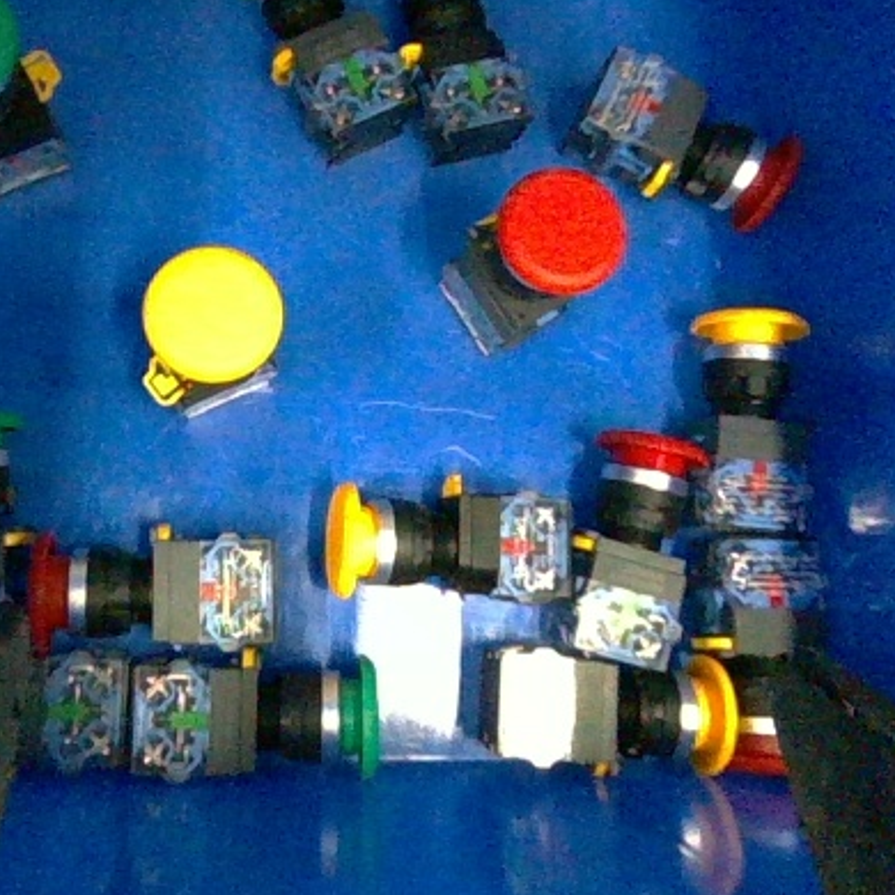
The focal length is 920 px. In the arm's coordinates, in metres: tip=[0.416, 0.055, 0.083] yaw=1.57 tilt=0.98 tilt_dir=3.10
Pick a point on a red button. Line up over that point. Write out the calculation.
Red button: at (563, 232)
Spot straight below the gripper: (302, 794)
Gap right in the image: about 0.067 m
Gap up in the image: about 0.146 m
Image right, in the arm's axes = (cos(yaw), sin(yaw)) = (cos(1.57), sin(1.57)) = (0.001, 1.000)
Image up, in the arm's axes = (-sin(yaw), cos(yaw)) = (-1.000, 0.001)
Move = gap right * image right + gap up * image up = 0.067 * (0.001, 1.000) + 0.146 * (-1.000, 0.001) = (-0.146, 0.067) m
Target = tip + move = (0.416, 0.055) + (-0.146, 0.067) = (0.270, 0.122) m
Distance to move = sqrt((-0.146)^2 + 0.067^2) = 0.161 m
Lined up before the move (within 0.02 m)? 0.161 >= 0.02, so no
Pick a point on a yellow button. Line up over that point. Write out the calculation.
Yellow button: at (212, 308)
Spot straight below the gripper: (302, 794)
Gap right in the image: about -0.031 m
Gap up in the image: about 0.119 m
Image right, in the arm's axes = (cos(yaw), sin(yaw)) = (cos(1.57), sin(1.57)) = (0.001, 1.000)
Image up, in the arm's axes = (-sin(yaw), cos(yaw)) = (-1.000, 0.001)
Move = gap right * image right + gap up * image up = -0.031 * (0.001, 1.000) + 0.119 * (-1.000, 0.001) = (-0.119, -0.031) m
Target = tip + move = (0.416, 0.055) + (-0.119, -0.031) = (0.297, 0.024) m
Distance to move = sqrt((-0.119)^2 + (-0.031)^2) = 0.123 m
Lined up before the move (within 0.02 m)? 0.123 >= 0.02, so no
